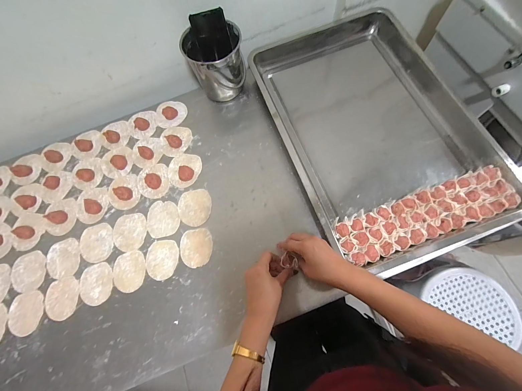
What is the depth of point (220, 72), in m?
0.524
